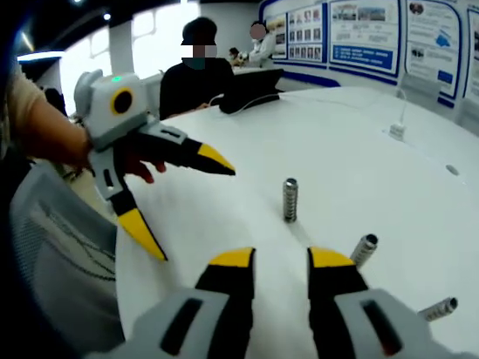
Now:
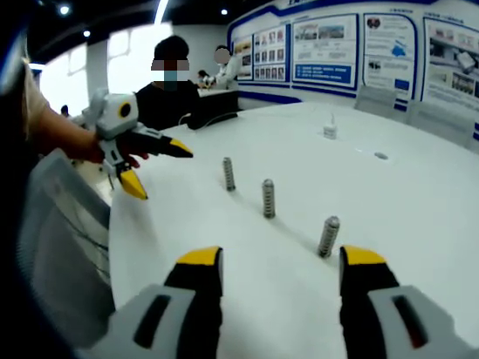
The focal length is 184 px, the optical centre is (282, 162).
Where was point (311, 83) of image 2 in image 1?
[349, 65]
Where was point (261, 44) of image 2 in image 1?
[296, 23]
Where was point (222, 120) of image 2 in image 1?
[262, 103]
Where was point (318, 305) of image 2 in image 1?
out of view
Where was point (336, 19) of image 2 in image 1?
[376, 1]
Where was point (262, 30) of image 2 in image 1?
[296, 8]
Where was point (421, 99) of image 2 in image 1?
[464, 95]
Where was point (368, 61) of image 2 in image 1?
[411, 48]
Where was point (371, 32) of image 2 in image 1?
[414, 18]
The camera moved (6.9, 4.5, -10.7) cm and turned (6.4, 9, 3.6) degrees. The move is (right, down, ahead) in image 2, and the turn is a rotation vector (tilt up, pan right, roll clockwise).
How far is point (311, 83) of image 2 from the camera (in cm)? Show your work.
In image 1: (349, 65)
Lens distortion: too large to triangulate
Depth by eye ~ 261.3 cm
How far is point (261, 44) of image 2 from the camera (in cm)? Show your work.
In image 1: (296, 23)
Lens distortion: too large to triangulate
Depth by eye ~ 312.9 cm
